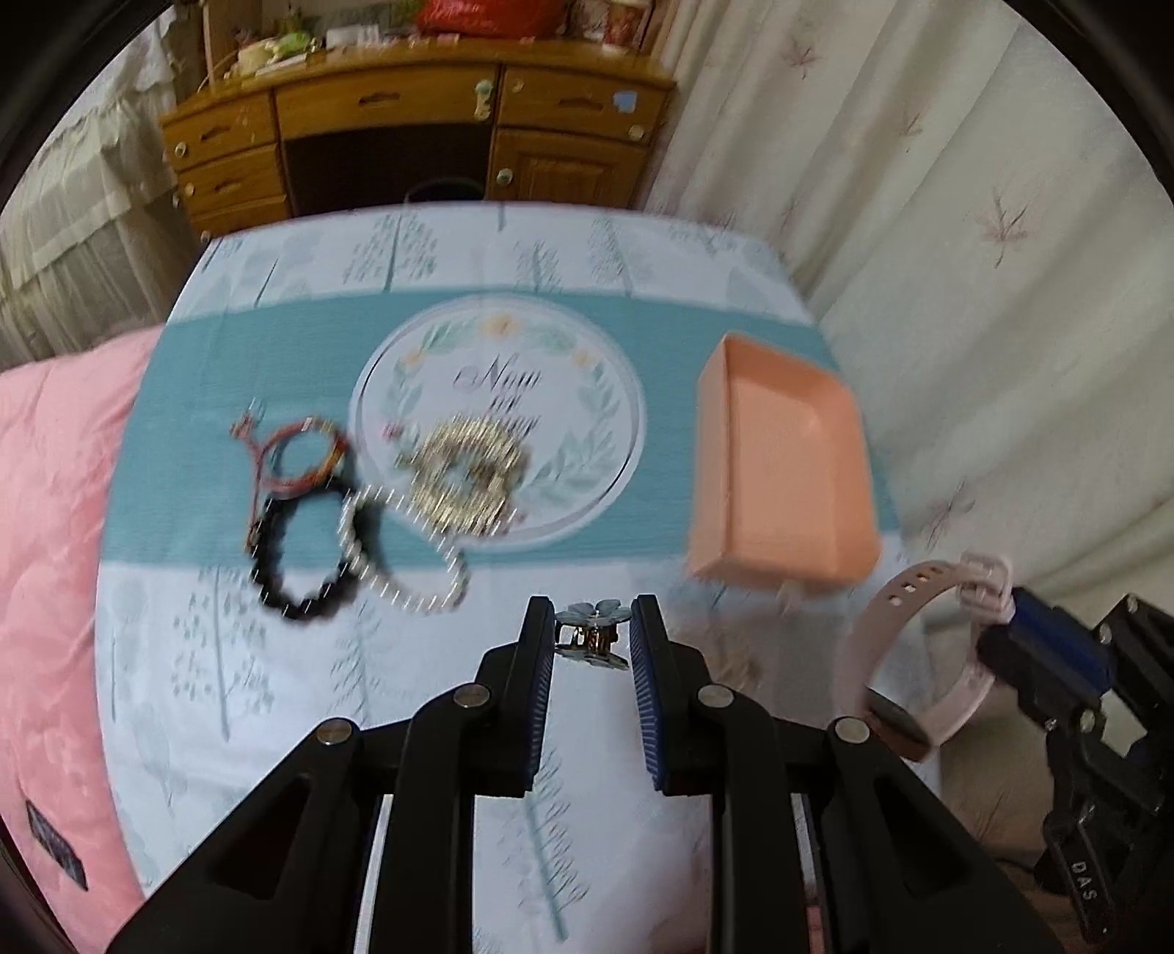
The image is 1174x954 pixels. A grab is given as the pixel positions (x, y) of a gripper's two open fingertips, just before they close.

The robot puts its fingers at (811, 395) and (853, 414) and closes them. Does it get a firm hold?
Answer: No

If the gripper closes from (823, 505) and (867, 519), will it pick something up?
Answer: Yes

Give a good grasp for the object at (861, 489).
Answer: [[674, 423], [735, 454]]

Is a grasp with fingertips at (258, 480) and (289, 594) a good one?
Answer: No

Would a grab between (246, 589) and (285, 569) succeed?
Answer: Yes

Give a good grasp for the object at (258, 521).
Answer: [[296, 473], [299, 514]]

